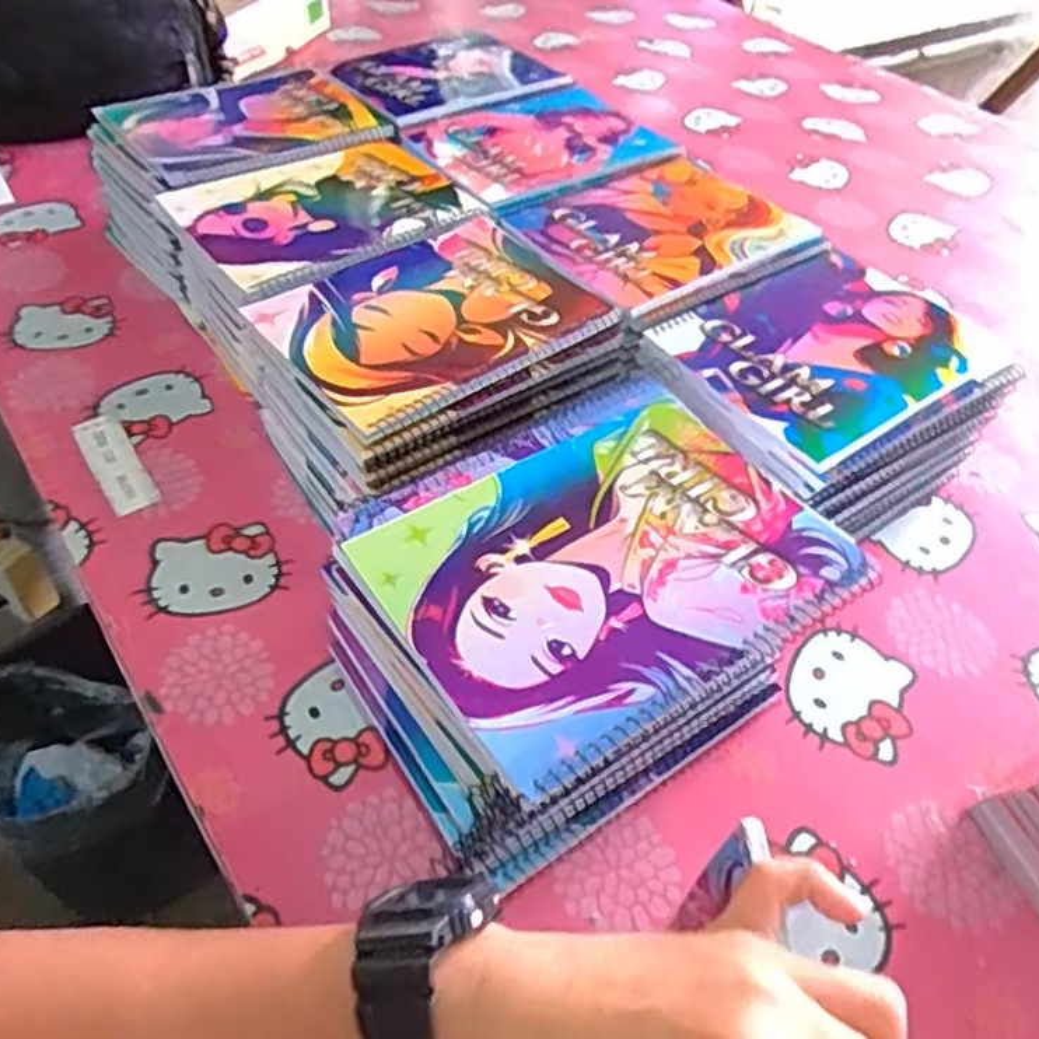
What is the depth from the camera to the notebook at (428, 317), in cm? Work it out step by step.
Edges: (240, 310), (620, 322)
Actual size across the view ≈ 25.0 cm
Apparent size = √((620 − 240)² + (322 − 310)²) = 380 px
Focal length ≈ 840 px
Depth = focal length × actual size / apparent size = 840 × 25.0 / 380 = 55.3 cm
